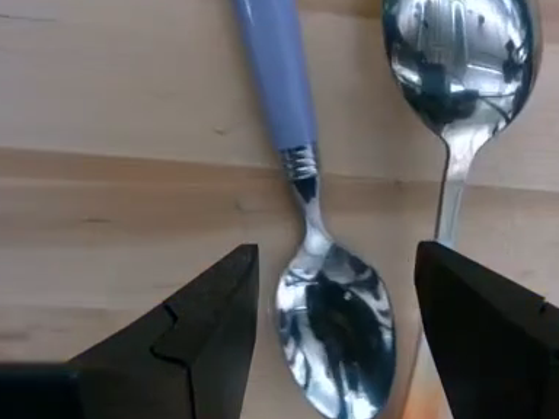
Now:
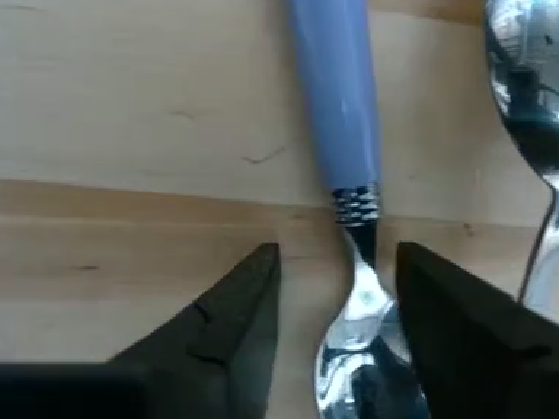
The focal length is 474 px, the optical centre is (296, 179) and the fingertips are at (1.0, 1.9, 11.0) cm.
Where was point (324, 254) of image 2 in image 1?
[279, 207]
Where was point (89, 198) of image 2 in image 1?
[95, 165]
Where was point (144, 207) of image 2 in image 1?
[137, 170]
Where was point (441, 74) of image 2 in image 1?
[362, 59]
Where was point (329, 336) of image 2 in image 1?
[286, 273]
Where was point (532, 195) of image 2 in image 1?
[434, 148]
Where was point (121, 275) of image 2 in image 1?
[122, 228]
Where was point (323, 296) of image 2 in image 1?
[281, 243]
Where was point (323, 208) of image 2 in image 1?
[276, 169]
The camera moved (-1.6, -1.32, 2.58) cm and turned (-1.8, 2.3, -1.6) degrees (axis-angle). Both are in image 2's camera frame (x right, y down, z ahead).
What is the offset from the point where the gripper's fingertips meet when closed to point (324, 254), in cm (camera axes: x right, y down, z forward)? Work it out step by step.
Match in image 1: (279, 207)
Lens distortion: small
With the camera's turn undone = (279, 207) rotated by (1.8, -2.3, 1.6) degrees = (259, 191)
Parallax in x = 259 - 324 = -65 px
Pixels from centre = 259 - 296 = -37 px
Depth = (focal length * move right - pixels from centre * move ahead) / parallax = (474 * (-1.6) - (-37) * 2.58) / (-65) = (-758.4 - (-95.46)) / (-65) = -662.94 / (-65) = 10.2 cm
Right of the camera = (x - centre x) * depth / focal length = (324 - 296) * 10.2 / 474 = 0.6 cm
Down from the camera = (y - centre y) * depth / focal length = (254 - 179) * 10.2 / 474 = 1.6 cm
From the fingertips = (right, down, depth) - fingertips = (0.6, 1.6, 10.2) - (1.0, 1.9, 11.0) = (-0.4, -0.3, -0.8) cm
Between the fingers? yes
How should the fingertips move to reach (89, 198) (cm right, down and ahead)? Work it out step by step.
Match in image 1: (95, 165)
Lens distortion: small
With the camera's turn undone = (95, 165) rotated by (1.8, -2.3, 1.6) degrees = (72, 144)
Parallax in y = 144 - 198 = -54 px
Pixels from centre = 144 - 179 = -35 px
Depth = (focal length * move down - pixels from centre * move ahead) / parallax = (474 * (-1.32) - (-35) * 2.58) / (-54) = (-625.68 - (-90.3)) / (-54) = -535.38 / (-54) = 9.9 cm
Right of the camera = (x - centre x) * depth / focal length = (89 - 296) * 9.9 / 474 = -4.3 cm
Down from the camera = (y - centre y) * depth / focal length = (198 - 179) * 9.9 / 474 = 0.4 cm
From the fingertips = (right, down, depth) - fingertips = (-4.3, 0.4, 9.9) - (1.0, 1.9, 11.0) = (-5.3, -1.5, -1.1) cm
Between the fingers? no
